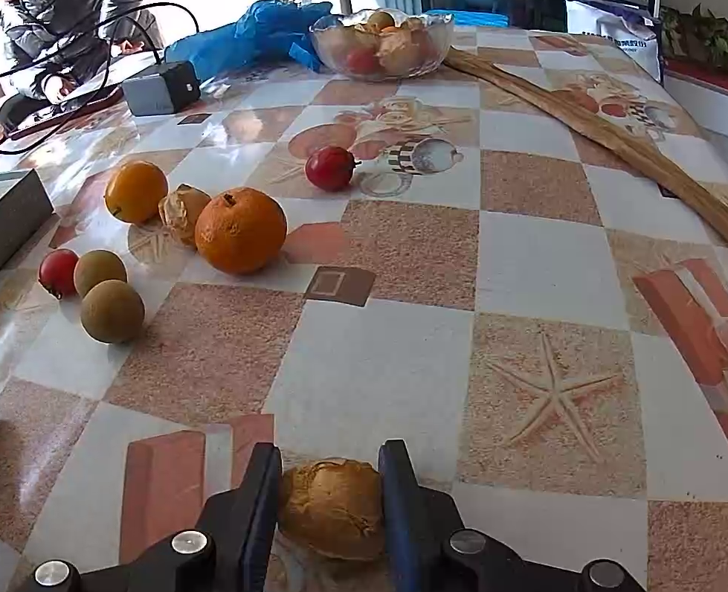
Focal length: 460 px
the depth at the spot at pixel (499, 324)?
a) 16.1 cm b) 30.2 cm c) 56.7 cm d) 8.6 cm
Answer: a) 16.1 cm
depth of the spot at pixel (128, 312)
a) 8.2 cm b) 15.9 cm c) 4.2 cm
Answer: b) 15.9 cm
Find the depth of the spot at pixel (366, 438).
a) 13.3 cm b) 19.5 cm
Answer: a) 13.3 cm
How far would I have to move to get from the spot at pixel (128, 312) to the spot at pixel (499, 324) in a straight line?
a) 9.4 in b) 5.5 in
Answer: b) 5.5 in
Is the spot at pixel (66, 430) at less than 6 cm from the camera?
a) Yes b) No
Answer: b) No
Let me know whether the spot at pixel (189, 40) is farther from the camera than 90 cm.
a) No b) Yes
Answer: a) No
